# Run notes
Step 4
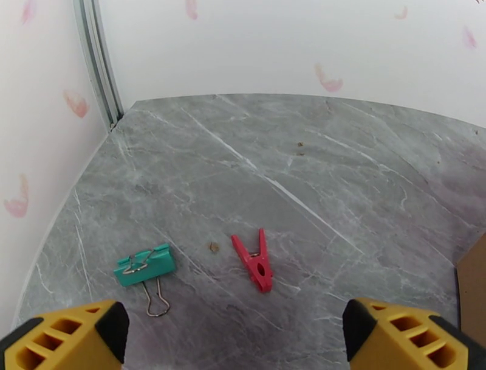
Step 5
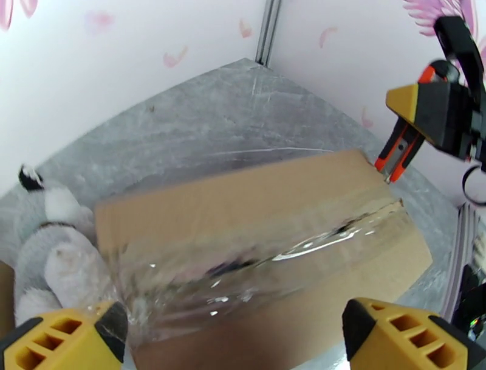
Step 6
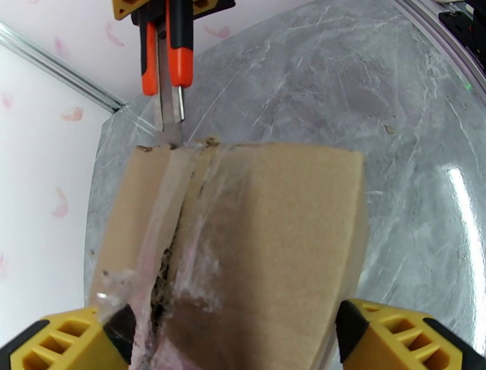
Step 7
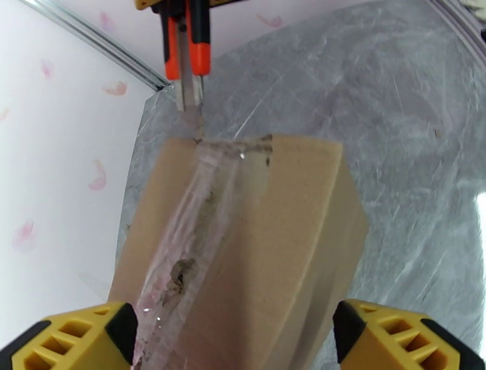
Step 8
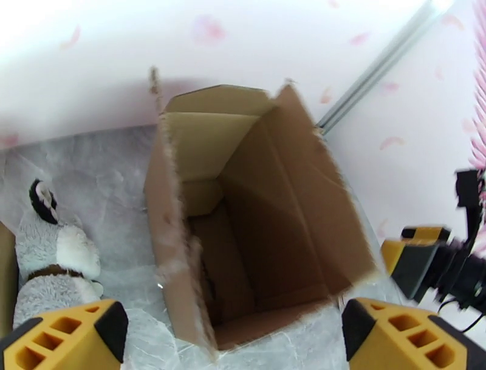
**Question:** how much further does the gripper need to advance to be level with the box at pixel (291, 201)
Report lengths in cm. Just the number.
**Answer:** 18.8

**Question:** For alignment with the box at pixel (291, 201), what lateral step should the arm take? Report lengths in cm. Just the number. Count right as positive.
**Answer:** 6.0

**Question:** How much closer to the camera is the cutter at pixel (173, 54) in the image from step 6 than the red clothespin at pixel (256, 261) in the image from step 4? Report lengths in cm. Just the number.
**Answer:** 8.5

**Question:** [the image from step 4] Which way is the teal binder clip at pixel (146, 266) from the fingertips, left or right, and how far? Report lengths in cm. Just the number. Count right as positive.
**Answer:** -7.5

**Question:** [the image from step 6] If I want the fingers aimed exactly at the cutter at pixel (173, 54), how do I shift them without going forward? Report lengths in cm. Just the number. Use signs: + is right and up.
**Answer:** (-3.4, 9.3)

